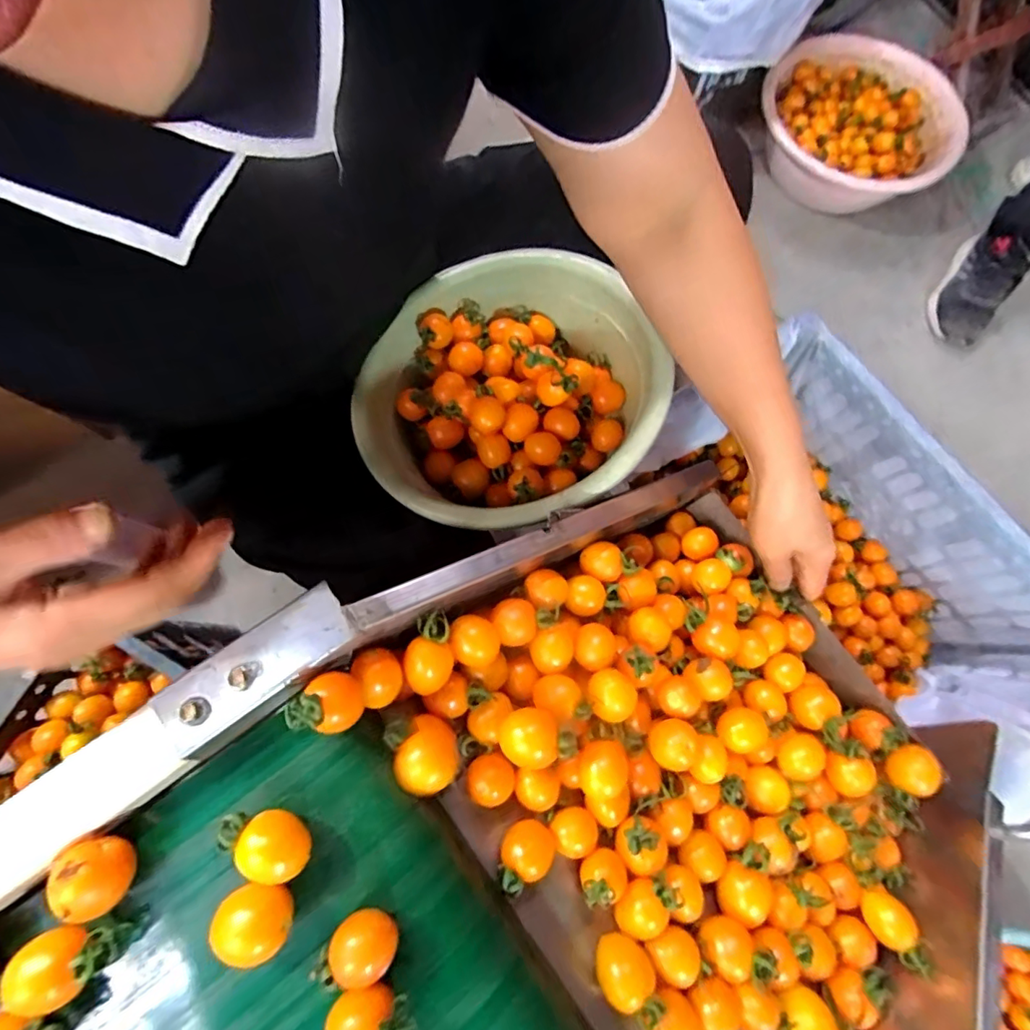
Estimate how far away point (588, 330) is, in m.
0.396
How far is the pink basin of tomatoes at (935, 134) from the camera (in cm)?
98.6
